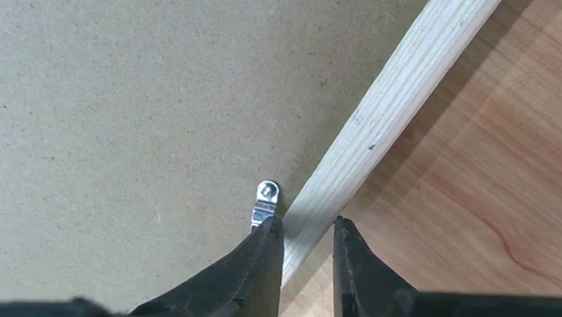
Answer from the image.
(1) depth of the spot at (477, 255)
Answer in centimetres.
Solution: 14.4
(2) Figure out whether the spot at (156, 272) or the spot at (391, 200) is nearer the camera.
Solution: spot at (391, 200)
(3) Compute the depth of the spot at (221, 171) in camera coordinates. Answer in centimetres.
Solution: 18.2
